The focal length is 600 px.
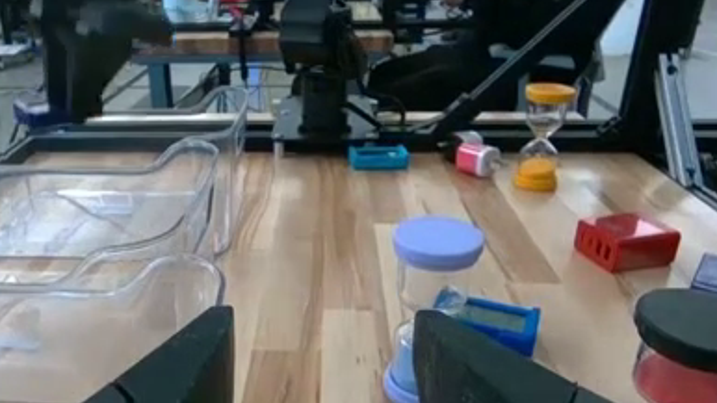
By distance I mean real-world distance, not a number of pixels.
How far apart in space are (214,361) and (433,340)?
35mm

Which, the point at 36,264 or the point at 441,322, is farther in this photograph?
the point at 36,264

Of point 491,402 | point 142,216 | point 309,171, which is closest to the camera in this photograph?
point 491,402

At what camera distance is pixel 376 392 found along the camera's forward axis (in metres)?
0.306

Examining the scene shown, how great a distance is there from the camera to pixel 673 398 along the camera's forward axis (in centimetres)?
25.1

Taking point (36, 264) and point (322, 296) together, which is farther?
point (36, 264)

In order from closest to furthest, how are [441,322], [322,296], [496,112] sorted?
[441,322], [322,296], [496,112]

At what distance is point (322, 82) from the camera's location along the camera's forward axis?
2.326 ft

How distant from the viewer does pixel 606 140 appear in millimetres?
773

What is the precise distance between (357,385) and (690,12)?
2.027 ft

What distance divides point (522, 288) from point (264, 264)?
181mm

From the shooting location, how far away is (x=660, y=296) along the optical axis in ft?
0.858

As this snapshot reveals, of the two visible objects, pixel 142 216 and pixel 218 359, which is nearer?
pixel 218 359

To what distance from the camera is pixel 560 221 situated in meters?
0.536

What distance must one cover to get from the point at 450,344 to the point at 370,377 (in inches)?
9.30

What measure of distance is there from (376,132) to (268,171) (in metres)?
0.194

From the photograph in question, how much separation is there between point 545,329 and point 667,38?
0.485 metres

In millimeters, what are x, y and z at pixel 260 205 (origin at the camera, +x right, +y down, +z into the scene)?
(-86, 3, 518)

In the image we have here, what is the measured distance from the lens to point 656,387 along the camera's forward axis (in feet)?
0.835

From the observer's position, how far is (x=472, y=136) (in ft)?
2.412

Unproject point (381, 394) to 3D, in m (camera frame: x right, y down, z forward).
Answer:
(0.011, 0.098, 0.305)

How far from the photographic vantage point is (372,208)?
20.38 inches

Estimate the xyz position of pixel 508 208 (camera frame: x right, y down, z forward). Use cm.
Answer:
(13.0, 0.8, 55.9)
